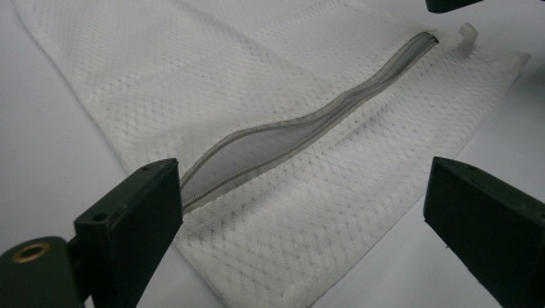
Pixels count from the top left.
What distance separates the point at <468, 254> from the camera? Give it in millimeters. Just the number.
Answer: 78
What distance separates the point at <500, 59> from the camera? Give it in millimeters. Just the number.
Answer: 231
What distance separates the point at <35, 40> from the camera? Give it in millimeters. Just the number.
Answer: 245
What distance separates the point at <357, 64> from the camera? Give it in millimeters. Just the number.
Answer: 216
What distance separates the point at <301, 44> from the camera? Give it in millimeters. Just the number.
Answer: 246
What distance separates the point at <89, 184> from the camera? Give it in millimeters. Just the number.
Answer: 156
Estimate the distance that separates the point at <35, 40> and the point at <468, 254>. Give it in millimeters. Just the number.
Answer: 339
